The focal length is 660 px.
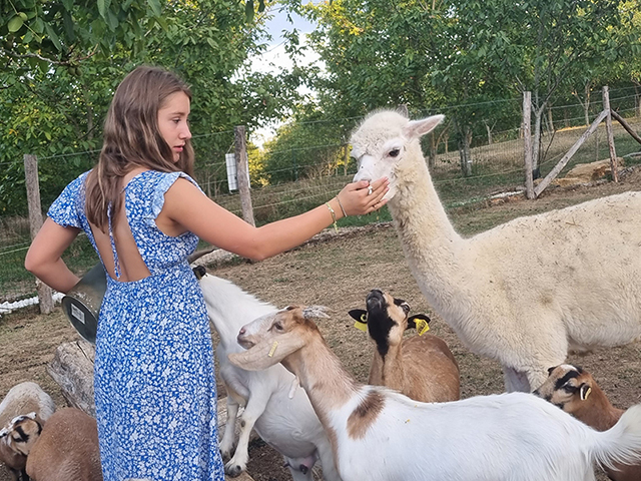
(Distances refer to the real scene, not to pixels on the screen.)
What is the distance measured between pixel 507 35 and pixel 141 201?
16.3 metres

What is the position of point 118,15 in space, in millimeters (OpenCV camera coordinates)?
(-1217, -1358, 4067)

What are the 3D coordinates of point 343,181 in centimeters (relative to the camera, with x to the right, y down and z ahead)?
(53, -136, 1541)

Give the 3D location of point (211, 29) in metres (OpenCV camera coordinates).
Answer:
(-2.01, -3.91, 12.42)

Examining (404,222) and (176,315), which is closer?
(176,315)

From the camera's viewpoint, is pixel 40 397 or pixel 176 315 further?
pixel 40 397

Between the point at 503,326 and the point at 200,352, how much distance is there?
1.91 m

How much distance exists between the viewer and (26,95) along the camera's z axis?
42.8ft

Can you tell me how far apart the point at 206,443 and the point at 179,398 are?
30 cm

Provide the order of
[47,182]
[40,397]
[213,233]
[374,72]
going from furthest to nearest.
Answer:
[374,72], [47,182], [40,397], [213,233]

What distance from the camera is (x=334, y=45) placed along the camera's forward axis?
2394cm

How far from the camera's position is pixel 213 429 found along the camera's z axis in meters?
2.92

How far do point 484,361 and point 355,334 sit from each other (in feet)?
5.05

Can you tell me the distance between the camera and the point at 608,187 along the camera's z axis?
14673 mm

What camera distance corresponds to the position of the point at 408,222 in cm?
396

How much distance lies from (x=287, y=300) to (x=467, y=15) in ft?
36.4

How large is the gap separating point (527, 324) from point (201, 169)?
11990 millimetres

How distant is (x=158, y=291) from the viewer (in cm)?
267

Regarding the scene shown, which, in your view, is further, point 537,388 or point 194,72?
point 194,72

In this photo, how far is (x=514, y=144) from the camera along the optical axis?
660 inches

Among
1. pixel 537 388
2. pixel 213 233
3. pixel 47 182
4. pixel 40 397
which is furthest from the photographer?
pixel 47 182

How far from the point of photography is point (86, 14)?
4.45 m

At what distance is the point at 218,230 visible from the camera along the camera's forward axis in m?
2.44
